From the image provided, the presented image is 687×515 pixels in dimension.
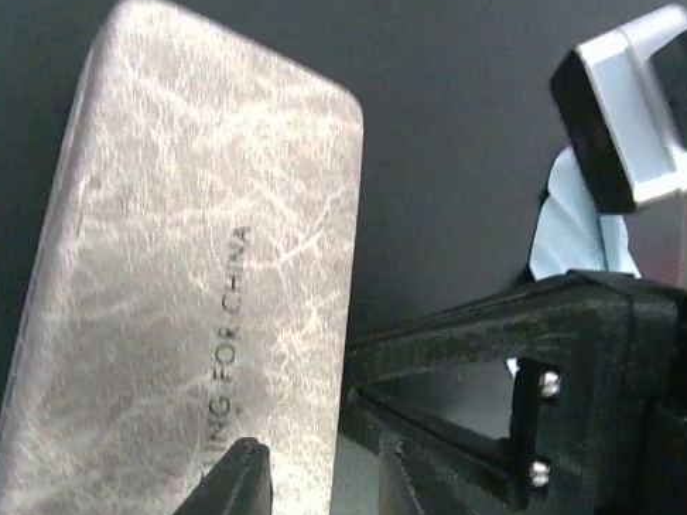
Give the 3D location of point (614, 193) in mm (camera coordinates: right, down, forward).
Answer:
(65, -15, 136)

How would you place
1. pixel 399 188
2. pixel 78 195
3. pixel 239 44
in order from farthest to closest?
1. pixel 399 188
2. pixel 239 44
3. pixel 78 195

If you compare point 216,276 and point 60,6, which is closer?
point 216,276

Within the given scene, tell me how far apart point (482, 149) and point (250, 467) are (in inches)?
7.17

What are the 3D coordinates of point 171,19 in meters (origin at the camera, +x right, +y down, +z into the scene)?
(-0.036, -0.050, 0.118)

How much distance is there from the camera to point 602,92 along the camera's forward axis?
0.125 metres

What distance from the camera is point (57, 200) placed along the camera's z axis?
104mm

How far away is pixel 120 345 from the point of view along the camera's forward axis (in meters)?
0.098

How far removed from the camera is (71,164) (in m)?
0.102

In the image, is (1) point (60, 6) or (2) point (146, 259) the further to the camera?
(1) point (60, 6)

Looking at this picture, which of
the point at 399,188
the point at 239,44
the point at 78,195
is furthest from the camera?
the point at 399,188

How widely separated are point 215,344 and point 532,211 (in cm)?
17.5

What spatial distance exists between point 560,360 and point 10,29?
0.480 feet

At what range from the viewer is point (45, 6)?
134mm

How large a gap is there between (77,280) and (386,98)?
13.6 centimetres

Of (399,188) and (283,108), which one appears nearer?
(283,108)

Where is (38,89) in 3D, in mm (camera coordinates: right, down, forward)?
(-72, -40, 130)

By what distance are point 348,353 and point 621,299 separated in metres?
0.065

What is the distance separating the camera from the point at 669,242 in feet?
1.042

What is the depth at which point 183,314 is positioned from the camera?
4.18 inches

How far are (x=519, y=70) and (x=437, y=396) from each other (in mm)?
154

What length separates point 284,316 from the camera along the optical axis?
120 mm

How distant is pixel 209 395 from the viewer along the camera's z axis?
0.107 m
